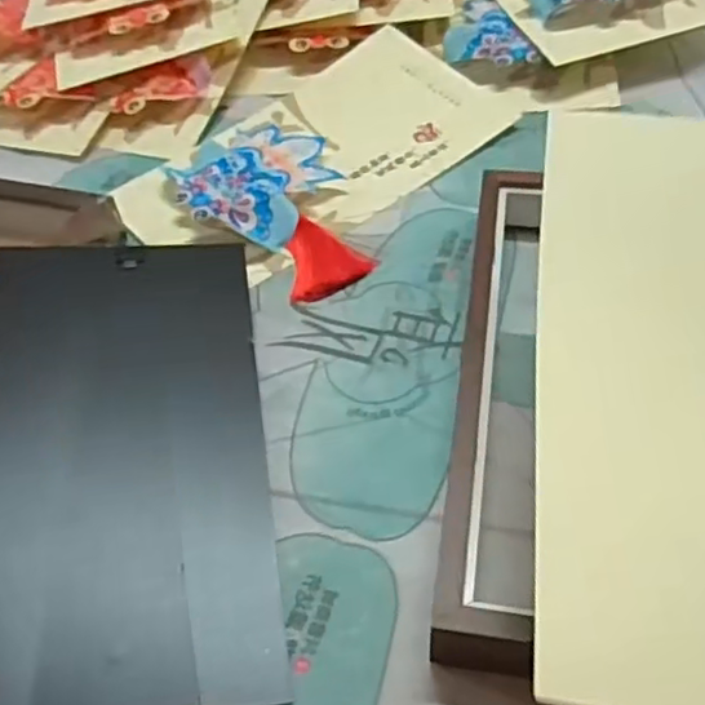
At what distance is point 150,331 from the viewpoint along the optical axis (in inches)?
20.80

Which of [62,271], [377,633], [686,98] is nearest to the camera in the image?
[377,633]

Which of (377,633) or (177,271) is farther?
(177,271)

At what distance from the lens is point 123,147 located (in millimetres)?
723

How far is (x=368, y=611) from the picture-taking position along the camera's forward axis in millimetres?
421

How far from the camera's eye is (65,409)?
0.481 meters

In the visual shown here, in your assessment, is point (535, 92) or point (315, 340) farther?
point (535, 92)

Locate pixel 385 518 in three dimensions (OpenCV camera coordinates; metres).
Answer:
(0.019, 0.095, 0.455)

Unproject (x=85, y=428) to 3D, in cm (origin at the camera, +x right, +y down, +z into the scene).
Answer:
(-16.1, 4.6, 47.6)

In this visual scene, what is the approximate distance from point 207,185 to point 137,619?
13.72 inches

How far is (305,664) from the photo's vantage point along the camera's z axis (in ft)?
1.324

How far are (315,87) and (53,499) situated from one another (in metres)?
0.461

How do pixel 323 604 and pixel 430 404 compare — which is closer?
pixel 323 604

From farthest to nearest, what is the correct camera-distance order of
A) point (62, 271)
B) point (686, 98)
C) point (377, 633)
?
point (686, 98), point (62, 271), point (377, 633)

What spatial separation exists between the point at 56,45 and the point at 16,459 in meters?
0.492

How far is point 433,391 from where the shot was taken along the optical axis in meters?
0.510

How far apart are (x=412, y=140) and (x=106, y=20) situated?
32.9 centimetres

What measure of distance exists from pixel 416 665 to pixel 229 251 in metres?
0.320

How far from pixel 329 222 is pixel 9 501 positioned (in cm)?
31.7

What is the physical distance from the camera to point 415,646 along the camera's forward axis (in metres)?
0.407

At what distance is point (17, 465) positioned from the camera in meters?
0.451

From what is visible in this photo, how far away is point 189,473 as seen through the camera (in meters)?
0.470

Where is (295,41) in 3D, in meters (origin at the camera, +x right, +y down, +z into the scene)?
(-0.055, -0.296, 0.755)
